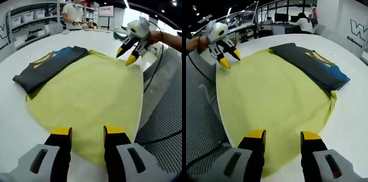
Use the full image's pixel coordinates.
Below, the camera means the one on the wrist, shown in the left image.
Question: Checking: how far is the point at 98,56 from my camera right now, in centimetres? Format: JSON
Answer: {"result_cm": 32.5}

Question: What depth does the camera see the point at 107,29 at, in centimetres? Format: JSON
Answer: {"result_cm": 170.7}

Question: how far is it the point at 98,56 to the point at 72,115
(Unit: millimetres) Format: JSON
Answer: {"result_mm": 273}

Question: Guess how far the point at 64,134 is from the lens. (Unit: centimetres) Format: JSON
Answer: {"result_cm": 8.1}

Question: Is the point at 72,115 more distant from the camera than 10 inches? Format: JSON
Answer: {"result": false}

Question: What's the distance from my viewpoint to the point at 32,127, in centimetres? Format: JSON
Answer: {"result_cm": 12.0}

